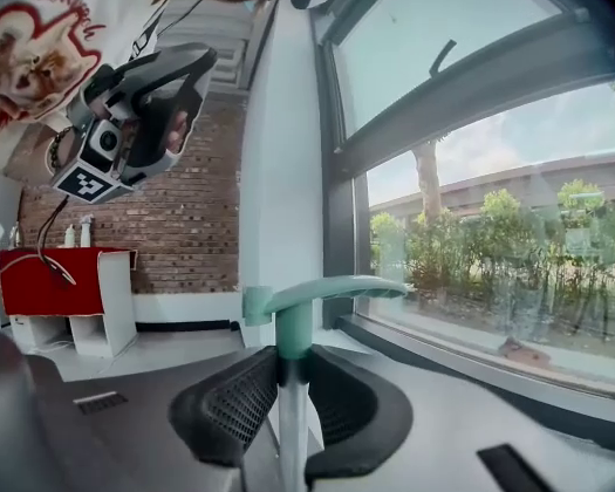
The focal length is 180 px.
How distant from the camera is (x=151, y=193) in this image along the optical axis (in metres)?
1.242

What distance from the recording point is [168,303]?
124.9cm

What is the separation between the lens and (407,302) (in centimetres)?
50.5

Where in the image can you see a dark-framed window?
[486, 113]

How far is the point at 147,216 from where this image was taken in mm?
1222

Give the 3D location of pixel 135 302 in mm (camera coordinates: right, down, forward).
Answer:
(-1507, 482, 1103)

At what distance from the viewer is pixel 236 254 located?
5.176 ft

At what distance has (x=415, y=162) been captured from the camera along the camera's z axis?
0.473 m

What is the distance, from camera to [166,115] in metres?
0.110

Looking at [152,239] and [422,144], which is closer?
[422,144]

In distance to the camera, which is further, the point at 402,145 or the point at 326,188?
the point at 326,188

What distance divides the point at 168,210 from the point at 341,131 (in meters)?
1.542

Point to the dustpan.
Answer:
[293,348]

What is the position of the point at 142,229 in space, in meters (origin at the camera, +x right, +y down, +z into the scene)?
(-1.454, -0.174, 1.198)

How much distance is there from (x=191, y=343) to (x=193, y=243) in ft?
2.831

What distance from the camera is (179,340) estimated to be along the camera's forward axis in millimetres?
1101

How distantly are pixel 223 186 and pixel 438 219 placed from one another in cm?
168.3

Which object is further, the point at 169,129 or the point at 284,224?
the point at 284,224

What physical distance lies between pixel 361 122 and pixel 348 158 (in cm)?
16.9
